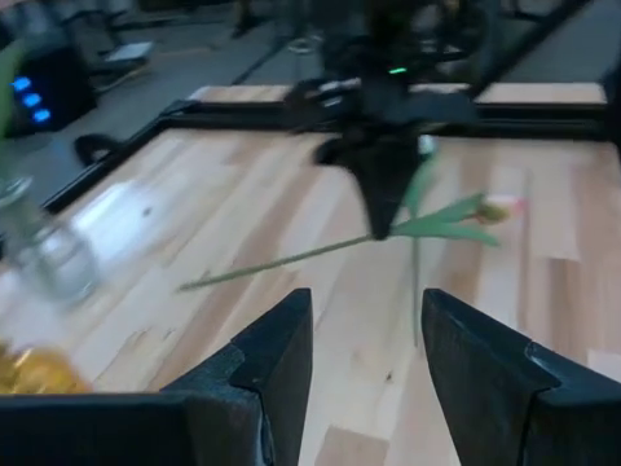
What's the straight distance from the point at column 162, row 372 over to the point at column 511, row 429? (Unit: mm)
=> Estimated: 363 millimetres.
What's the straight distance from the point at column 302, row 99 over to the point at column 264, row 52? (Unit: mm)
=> Estimated: 3838 millimetres.
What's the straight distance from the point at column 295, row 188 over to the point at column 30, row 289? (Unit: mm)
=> Estimated: 322 millimetres.
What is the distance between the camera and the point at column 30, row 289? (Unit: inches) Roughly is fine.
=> Approximately 18 inches.
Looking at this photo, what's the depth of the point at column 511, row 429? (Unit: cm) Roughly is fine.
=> About 6 centimetres.
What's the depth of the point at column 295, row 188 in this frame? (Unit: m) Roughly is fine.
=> Maybe 0.56 metres.
